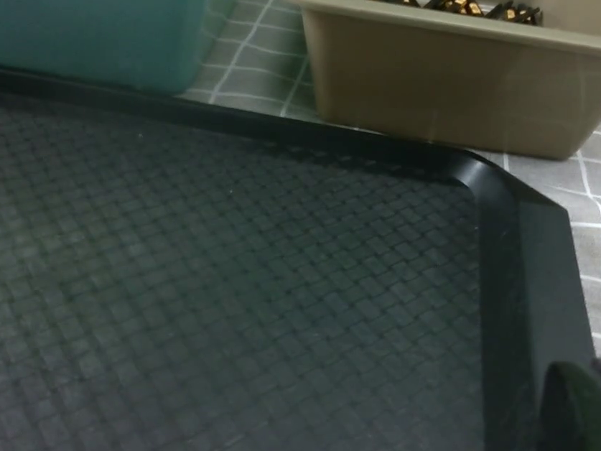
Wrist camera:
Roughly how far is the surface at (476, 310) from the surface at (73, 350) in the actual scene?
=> Close to 18.0 centimetres.
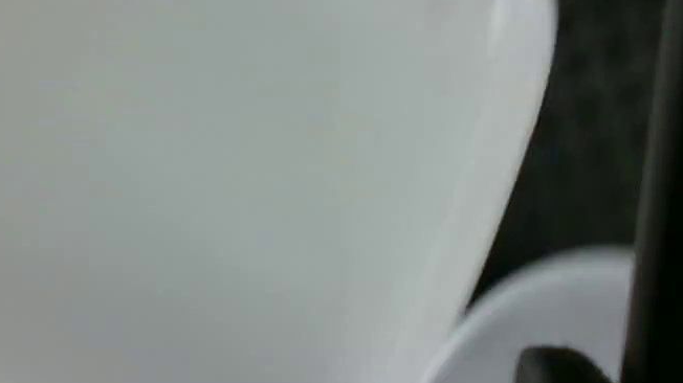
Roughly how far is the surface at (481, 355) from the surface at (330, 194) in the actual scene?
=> Close to 5.3 centimetres.
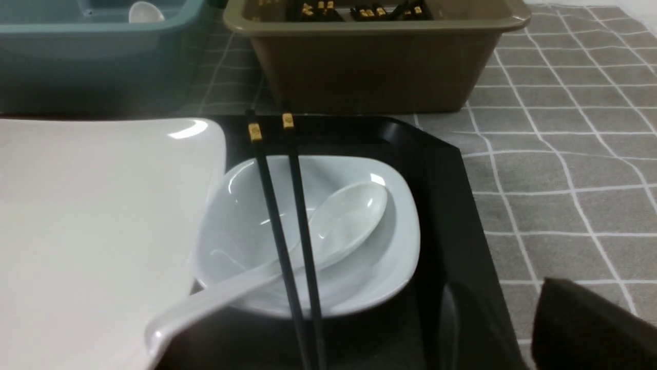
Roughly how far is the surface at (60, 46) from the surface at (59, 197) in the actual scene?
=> Close to 11.6 centimetres.
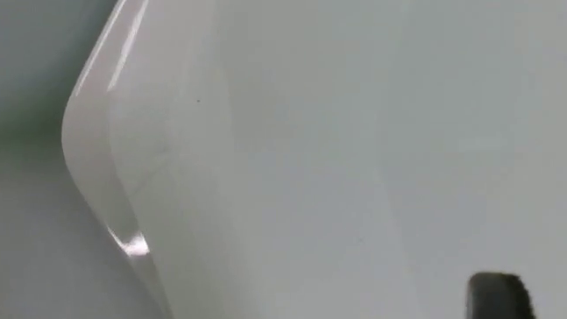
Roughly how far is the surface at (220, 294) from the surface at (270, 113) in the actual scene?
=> Close to 8.0 centimetres.
